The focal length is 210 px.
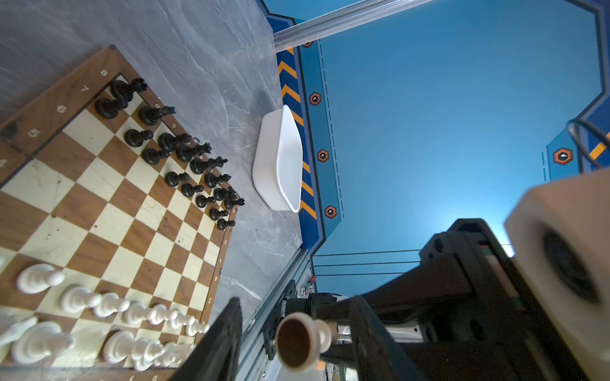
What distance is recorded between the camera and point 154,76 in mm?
256

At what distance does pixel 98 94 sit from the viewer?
0.182m

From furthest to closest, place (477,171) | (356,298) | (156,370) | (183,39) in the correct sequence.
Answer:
(477,171), (183,39), (156,370), (356,298)

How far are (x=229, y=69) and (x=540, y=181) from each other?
2.923 feet

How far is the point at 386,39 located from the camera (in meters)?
0.705

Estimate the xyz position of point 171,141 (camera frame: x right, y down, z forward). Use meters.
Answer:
(-0.138, -0.046, 0.234)

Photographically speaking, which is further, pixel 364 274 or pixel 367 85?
pixel 364 274

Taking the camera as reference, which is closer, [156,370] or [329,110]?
[156,370]

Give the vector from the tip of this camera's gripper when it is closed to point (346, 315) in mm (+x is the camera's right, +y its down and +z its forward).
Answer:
(27, 14, 21)

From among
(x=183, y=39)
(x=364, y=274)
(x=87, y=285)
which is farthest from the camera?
(x=364, y=274)

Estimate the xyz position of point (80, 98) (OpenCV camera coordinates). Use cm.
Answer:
(-17.2, -6.6, 16.9)

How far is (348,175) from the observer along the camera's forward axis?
0.773 metres

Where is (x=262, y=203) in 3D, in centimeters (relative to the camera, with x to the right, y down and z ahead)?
(-8.0, 3.5, 49.3)

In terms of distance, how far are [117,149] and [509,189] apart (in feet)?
3.034

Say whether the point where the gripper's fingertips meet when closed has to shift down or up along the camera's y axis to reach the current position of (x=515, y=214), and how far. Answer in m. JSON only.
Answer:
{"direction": "up", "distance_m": 0.043}

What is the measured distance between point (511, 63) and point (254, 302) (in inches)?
35.92

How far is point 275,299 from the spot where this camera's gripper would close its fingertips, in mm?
444

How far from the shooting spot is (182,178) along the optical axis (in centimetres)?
23.5

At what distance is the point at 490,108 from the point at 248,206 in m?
0.757

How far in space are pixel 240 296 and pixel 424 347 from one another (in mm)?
333

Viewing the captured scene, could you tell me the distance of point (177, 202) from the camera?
247 mm

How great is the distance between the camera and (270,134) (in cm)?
49.1

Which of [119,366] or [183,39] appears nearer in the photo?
[119,366]

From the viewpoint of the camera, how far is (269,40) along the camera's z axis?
0.684 meters

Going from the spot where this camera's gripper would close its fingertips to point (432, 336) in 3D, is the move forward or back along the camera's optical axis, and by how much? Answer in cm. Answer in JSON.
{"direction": "forward", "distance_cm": 3.7}

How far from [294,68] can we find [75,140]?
753 millimetres

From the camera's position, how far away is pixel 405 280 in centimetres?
11.4
